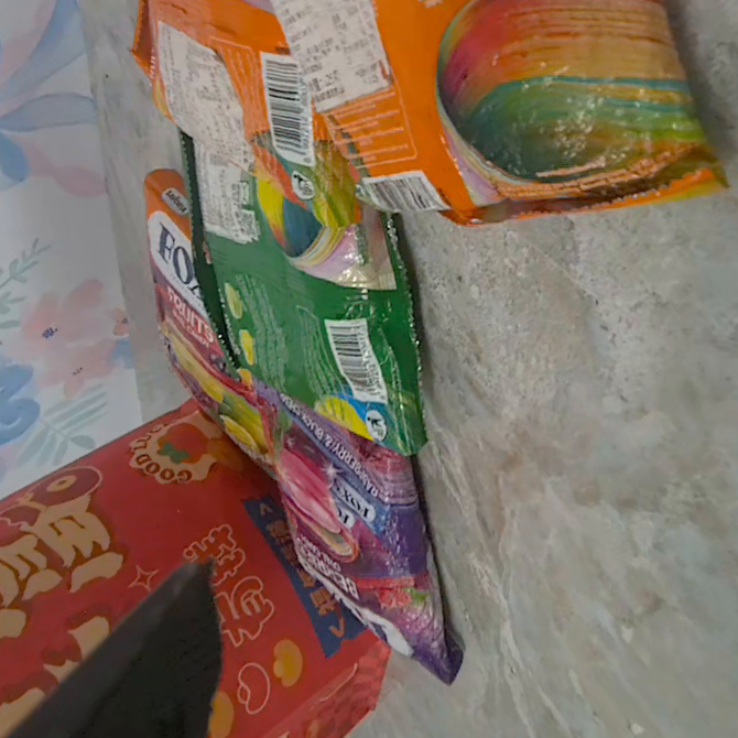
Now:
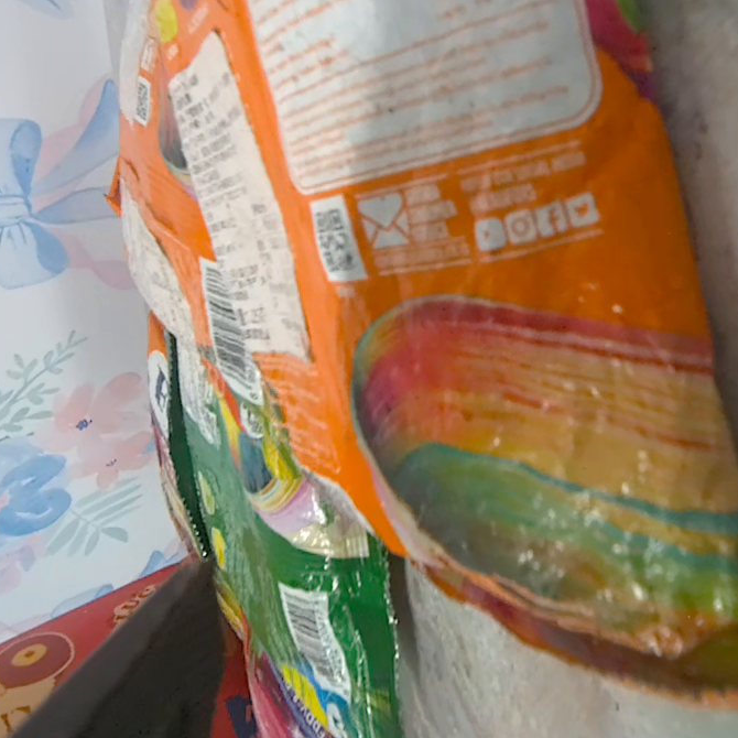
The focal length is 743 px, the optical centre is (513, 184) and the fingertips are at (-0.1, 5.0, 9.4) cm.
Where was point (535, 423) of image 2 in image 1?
[566, 46]
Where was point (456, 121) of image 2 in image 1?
out of view
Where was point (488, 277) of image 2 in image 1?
out of view
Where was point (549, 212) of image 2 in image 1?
out of view
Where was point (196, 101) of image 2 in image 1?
out of view
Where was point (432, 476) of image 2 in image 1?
[497, 110]
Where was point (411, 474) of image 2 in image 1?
[481, 117]
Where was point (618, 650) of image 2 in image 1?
[616, 189]
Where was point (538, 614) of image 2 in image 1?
[565, 191]
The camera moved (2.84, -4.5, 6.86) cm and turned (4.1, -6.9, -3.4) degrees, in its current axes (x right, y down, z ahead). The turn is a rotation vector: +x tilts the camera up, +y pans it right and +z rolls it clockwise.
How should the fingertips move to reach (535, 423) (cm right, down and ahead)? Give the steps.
In image 1: (566, 46)
Lens distortion: small, but non-square pixels can throw off triangulation
Depth ≈ 9.7 cm
Right of the camera ≈ 0.3 cm
Down from the camera ≈ 2.9 cm
Offset = (right, down, depth) - fingertips = (0.3, 2.9, 9.7) - (-0.1, 5.0, 9.4) = (0.4, -2.1, 0.3) cm
If I closed now, would that point be between the fingertips? maybe
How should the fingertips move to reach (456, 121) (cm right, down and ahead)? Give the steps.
In image 1: out of view, so can't triangulate
Depth ≈ 9.3 cm
Right of the camera = (x - centre x) · depth / focal length = (456 - 513) · 9.3 / 743 = -0.7 cm
Down from the camera = (y - centre y) · depth / focal length = (121 - 184) · 9.3 / 743 = -0.8 cm
Offset = (right, down, depth) - fingertips = (-0.7, -0.8, 9.3) - (-0.1, 5.0, 9.4) = (-0.6, -5.8, -0.1) cm
If I closed now, would that point be between the fingertips? no
